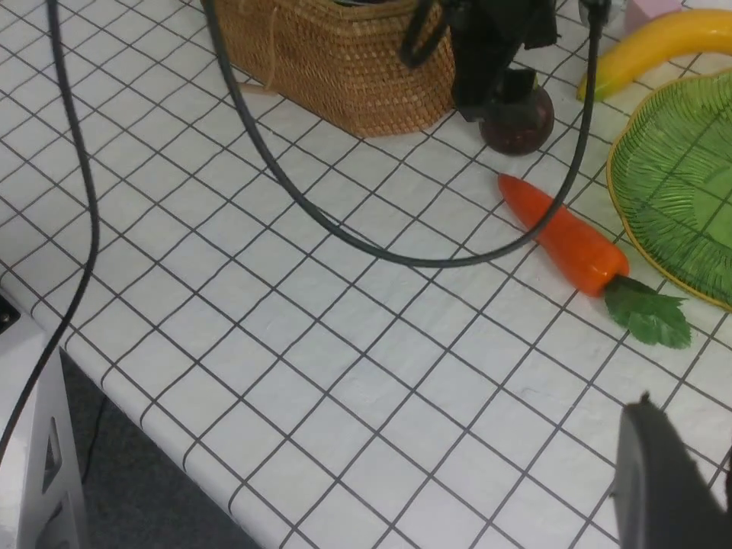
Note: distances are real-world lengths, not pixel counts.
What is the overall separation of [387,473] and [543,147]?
1.018ft

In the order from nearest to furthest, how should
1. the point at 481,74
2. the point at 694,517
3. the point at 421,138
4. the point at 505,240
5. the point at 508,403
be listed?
1. the point at 694,517
2. the point at 481,74
3. the point at 508,403
4. the point at 505,240
5. the point at 421,138

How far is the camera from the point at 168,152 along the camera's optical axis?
0.657 metres

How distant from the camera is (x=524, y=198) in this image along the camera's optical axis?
0.540 meters

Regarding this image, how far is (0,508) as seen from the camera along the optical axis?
0.555 metres

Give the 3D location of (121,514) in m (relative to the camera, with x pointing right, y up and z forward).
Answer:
(-0.431, -0.426, 1.270)

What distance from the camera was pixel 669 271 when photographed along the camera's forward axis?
495 millimetres

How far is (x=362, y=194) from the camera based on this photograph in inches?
23.48

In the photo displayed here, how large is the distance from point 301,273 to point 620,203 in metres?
0.256

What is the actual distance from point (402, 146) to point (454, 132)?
0.161ft

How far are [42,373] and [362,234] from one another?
276 mm

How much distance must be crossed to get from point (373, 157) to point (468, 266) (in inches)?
5.69

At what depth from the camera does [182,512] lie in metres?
1.252

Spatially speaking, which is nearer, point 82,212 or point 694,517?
point 694,517

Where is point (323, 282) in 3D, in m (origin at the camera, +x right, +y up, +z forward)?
(-0.033, -0.006, 0.553)

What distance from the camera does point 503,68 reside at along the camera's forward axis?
427 mm

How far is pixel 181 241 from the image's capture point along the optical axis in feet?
1.962

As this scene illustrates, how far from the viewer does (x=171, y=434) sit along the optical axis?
50.3cm

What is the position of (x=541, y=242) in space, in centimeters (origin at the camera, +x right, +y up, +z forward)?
(13.6, 2.5, 52.6)

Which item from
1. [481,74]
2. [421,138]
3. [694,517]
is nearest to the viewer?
[694,517]

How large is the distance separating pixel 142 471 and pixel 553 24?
1.114 m

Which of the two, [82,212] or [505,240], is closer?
[505,240]
